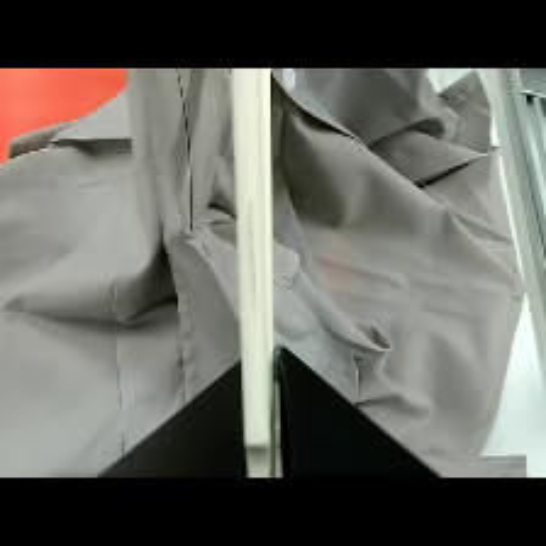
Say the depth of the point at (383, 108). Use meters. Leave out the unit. 0.409
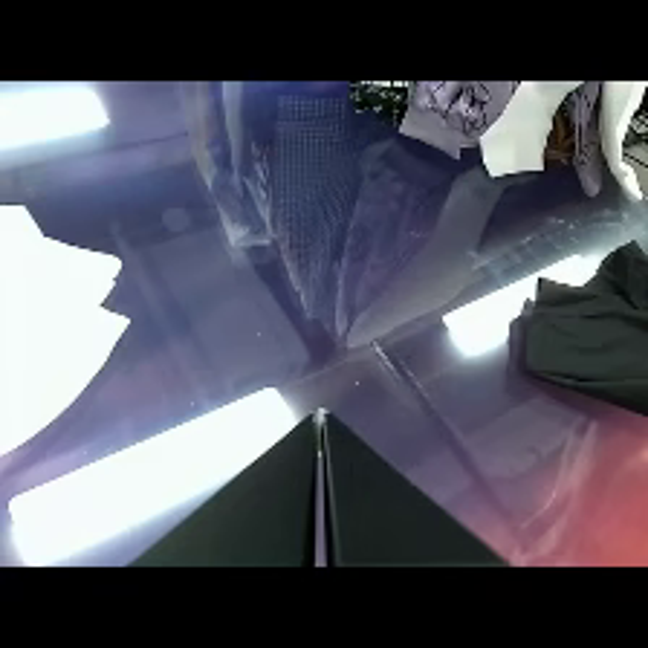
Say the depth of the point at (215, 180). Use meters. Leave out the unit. 0.783
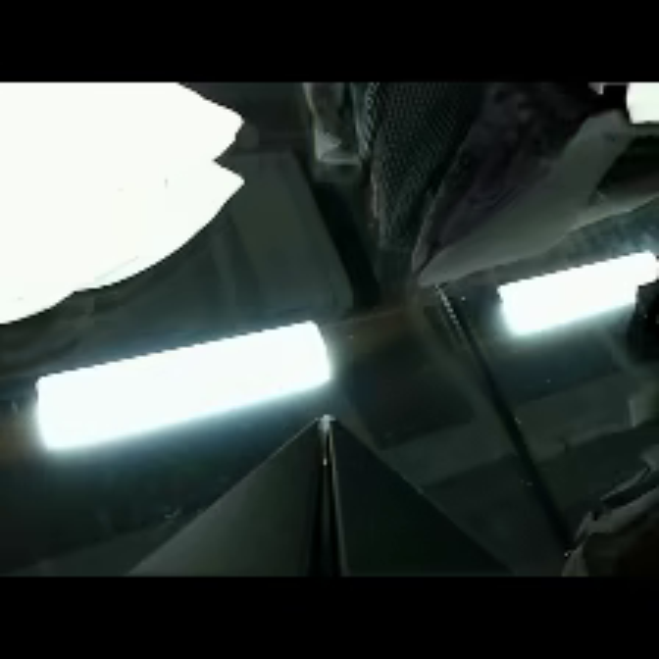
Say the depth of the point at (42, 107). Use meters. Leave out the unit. 0.583
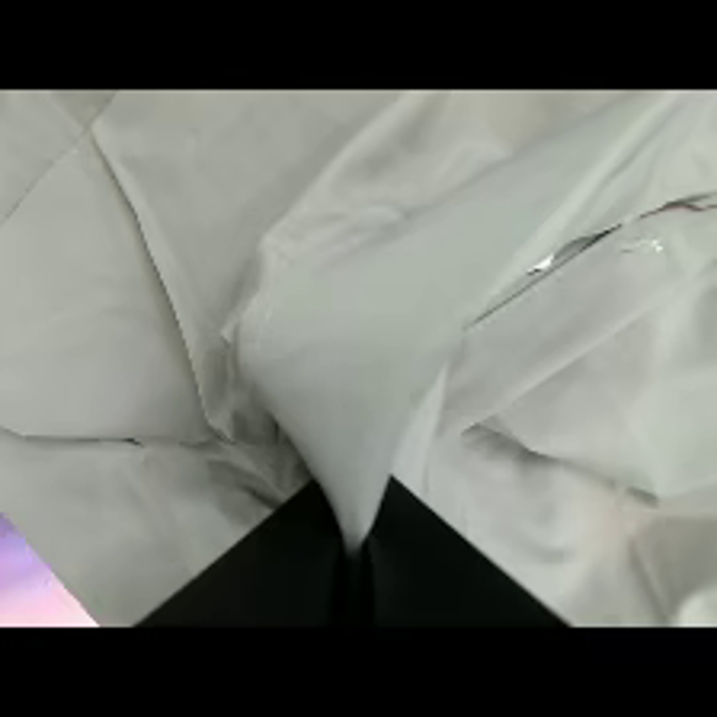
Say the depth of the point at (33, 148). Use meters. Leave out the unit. 0.243
